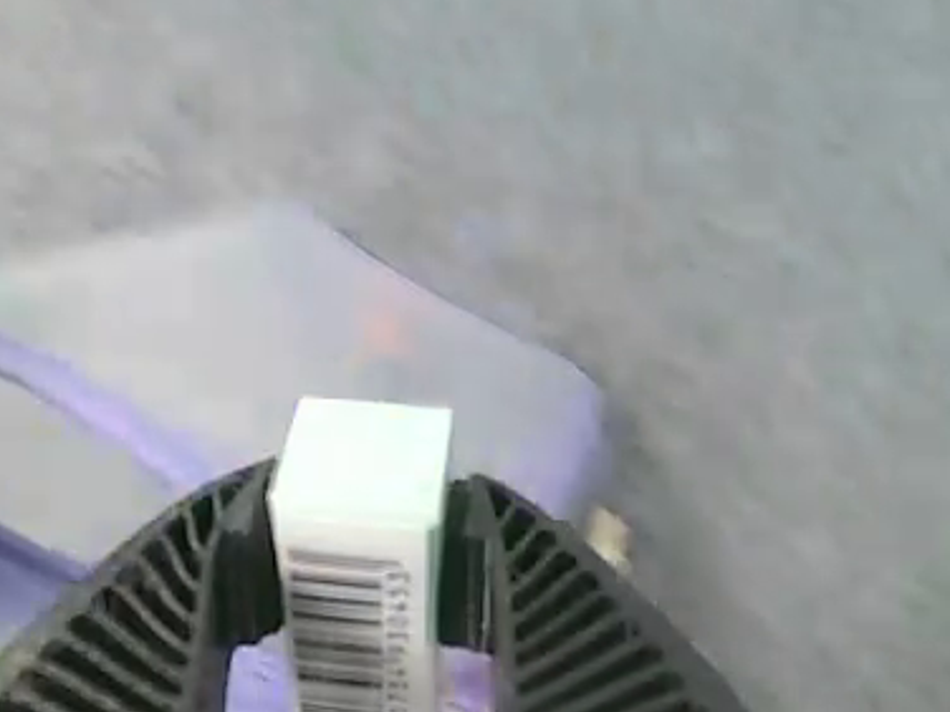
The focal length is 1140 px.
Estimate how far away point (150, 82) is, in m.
0.447
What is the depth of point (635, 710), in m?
0.092
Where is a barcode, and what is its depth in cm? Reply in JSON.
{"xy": [357, 682], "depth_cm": 13.1}
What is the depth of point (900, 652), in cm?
31.9
